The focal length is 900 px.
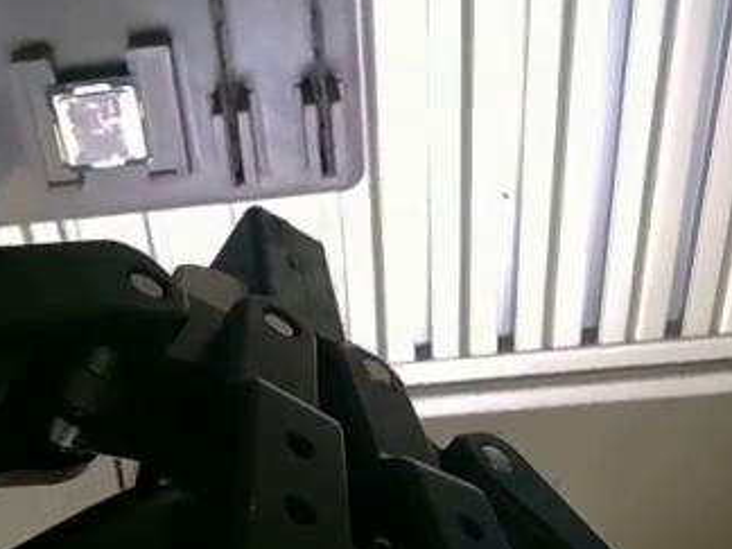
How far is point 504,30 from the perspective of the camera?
1.202 ft

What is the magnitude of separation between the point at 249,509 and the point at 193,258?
1.095ft

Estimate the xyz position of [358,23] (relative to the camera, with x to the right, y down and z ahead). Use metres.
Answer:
(-0.004, -0.099, 0.356)

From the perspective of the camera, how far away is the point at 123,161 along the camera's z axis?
13.99 inches

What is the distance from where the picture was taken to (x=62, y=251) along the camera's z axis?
0.105 meters

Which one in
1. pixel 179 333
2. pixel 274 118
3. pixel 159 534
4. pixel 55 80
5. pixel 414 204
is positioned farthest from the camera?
pixel 414 204

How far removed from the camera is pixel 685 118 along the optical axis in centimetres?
39.4

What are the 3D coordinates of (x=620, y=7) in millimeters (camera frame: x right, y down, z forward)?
(98, -104, 367)

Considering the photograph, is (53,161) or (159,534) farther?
(53,161)

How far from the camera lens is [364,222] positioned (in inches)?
15.88

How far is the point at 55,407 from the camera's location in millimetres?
101

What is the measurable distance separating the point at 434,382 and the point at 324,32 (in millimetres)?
189

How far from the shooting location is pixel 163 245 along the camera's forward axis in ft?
1.304

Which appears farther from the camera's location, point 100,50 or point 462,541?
point 100,50

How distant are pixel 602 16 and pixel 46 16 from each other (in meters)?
0.218

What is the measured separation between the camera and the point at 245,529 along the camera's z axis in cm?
7.5

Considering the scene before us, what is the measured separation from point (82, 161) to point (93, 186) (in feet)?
0.056

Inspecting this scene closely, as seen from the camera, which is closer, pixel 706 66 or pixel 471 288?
pixel 706 66

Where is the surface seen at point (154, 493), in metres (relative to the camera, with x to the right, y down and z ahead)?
(-0.021, 0.021, 0.085)

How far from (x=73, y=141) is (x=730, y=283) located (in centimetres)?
30.6

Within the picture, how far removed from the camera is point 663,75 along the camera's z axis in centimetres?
38.5

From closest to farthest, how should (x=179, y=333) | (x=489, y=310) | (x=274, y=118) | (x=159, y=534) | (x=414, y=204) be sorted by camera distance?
(x=159, y=534)
(x=179, y=333)
(x=274, y=118)
(x=414, y=204)
(x=489, y=310)

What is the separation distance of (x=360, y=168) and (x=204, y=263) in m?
0.085
